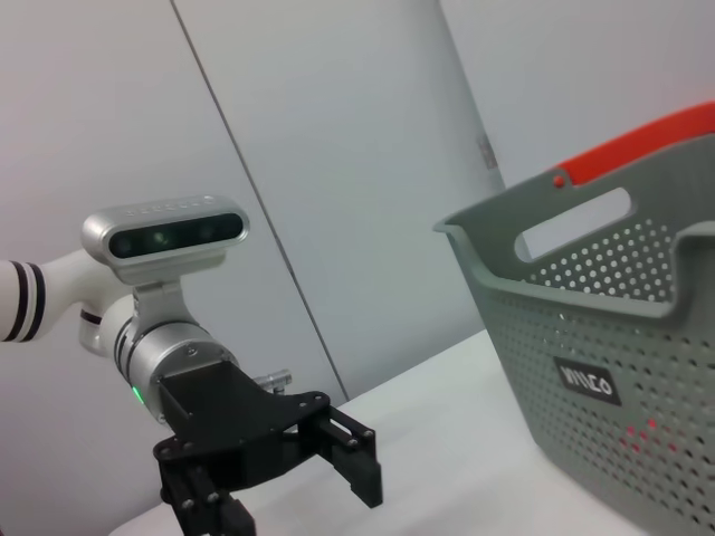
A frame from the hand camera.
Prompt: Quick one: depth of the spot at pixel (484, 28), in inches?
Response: 29.7

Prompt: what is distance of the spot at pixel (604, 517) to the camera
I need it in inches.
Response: 16.9

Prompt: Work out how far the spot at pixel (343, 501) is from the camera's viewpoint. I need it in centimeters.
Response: 58.8

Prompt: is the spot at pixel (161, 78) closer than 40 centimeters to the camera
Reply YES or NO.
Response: NO

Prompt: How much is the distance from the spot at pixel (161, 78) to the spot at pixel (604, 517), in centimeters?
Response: 62.6

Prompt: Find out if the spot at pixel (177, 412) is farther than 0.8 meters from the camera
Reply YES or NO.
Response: NO

